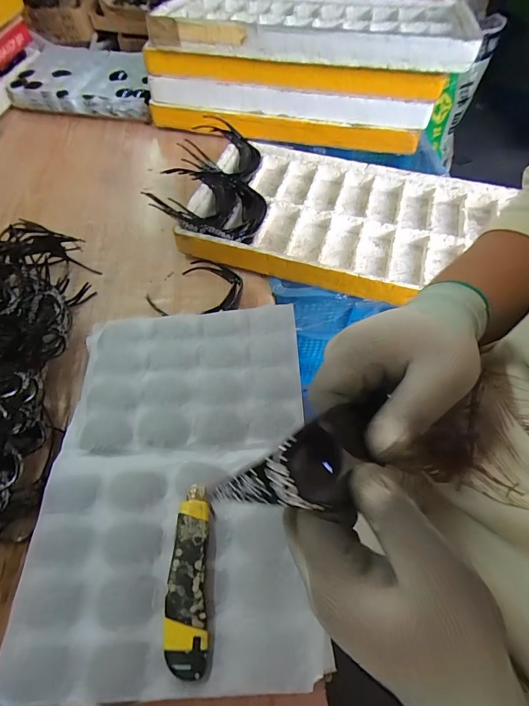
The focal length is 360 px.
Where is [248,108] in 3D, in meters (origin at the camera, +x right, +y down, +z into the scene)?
(-0.043, -0.651, 0.973)

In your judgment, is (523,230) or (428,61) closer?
(523,230)

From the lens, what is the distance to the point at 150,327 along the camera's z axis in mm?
520

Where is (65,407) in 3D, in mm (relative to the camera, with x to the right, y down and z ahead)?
(-316, 86, 579)

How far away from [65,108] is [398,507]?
1.288 metres

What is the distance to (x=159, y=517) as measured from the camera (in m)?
0.396

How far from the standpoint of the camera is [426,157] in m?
0.993

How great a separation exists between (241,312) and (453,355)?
1.148 feet

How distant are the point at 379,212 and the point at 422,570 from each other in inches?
31.79

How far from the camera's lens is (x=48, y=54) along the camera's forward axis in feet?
3.644

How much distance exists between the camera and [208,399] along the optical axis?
1.536ft

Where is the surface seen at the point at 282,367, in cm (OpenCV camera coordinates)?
(2.4, 1.9, 48.9)

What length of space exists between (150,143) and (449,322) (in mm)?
1044

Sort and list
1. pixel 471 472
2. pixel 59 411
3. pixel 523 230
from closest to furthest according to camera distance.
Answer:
pixel 471 472 < pixel 523 230 < pixel 59 411

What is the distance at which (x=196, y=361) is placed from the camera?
1.625ft

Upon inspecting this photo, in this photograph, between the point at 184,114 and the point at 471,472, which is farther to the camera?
the point at 184,114

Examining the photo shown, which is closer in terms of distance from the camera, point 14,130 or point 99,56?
point 14,130

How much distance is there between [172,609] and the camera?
0.337m

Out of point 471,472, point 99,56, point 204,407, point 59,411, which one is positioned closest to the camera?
point 471,472

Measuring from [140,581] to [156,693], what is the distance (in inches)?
3.43

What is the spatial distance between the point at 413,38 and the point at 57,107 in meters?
0.913

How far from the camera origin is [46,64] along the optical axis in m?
1.094

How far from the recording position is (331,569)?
17.8cm
